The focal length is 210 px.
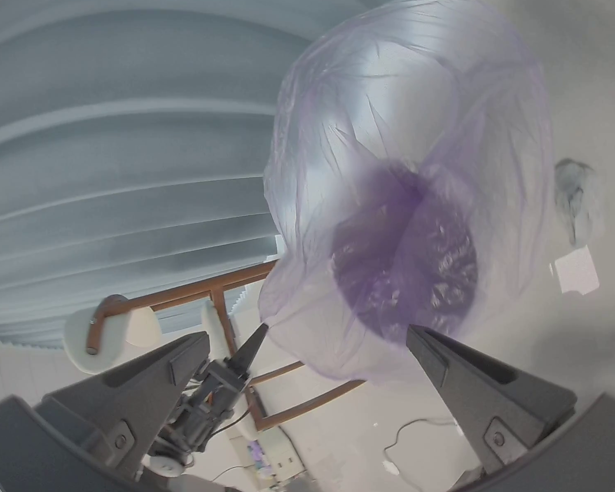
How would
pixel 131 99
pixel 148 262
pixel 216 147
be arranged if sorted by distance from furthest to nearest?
pixel 148 262 → pixel 216 147 → pixel 131 99

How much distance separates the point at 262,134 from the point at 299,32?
23.4cm

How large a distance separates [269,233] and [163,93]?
66.4cm

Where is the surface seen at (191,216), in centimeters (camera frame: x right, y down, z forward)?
(-32.0, -7.9, 54.6)

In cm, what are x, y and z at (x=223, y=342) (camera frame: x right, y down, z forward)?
(-19.8, 23.0, 46.7)

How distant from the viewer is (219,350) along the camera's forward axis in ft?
1.480

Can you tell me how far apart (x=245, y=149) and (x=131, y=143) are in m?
0.243

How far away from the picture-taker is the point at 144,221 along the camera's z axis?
0.479m

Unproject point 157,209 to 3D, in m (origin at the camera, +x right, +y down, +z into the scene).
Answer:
(-0.394, -0.091, 0.490)

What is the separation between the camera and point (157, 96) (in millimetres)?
219

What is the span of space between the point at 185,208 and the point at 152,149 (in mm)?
210

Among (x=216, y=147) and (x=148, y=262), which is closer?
(x=216, y=147)

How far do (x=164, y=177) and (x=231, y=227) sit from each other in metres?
0.387

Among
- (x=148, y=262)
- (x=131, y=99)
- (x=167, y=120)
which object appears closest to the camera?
(x=131, y=99)

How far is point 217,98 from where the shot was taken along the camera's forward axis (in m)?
0.267

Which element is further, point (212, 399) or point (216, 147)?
point (216, 147)

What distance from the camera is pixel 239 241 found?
793 millimetres

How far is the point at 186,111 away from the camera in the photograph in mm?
350

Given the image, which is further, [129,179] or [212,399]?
[129,179]

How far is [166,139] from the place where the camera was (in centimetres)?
35.0

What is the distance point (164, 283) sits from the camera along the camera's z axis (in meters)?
0.813

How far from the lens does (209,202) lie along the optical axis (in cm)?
56.4

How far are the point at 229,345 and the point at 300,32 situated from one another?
0.666 meters
